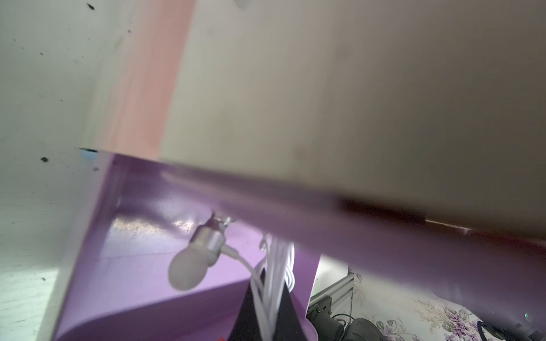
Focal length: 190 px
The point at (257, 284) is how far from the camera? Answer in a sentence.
The image puts the point at (257, 284) at a depth of 8 cm.
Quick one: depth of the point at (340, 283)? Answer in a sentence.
The camera sees the point at (340, 283) at a depth of 58 cm.
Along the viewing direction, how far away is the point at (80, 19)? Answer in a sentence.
In this image, the depth of the point at (80, 19) is roughly 14 cm.
